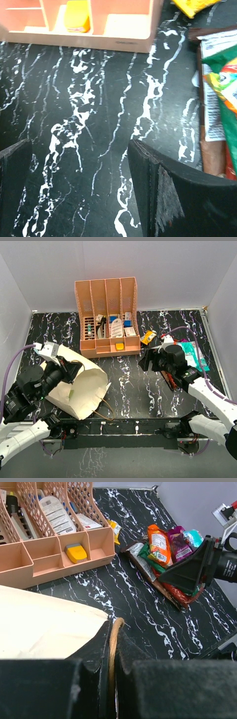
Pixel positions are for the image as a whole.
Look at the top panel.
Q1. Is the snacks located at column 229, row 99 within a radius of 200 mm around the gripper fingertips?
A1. yep

